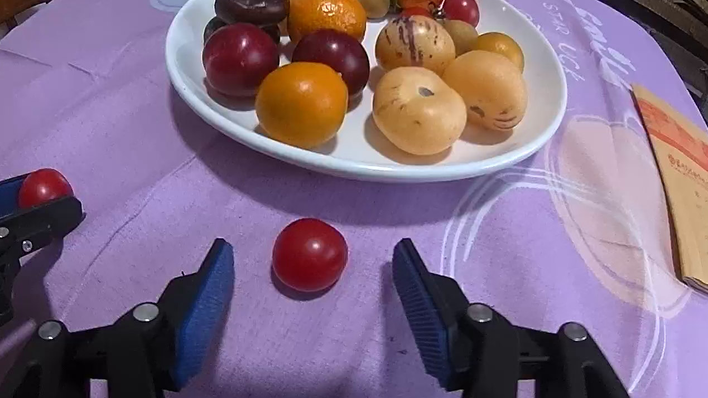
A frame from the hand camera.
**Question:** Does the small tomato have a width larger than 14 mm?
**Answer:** Yes

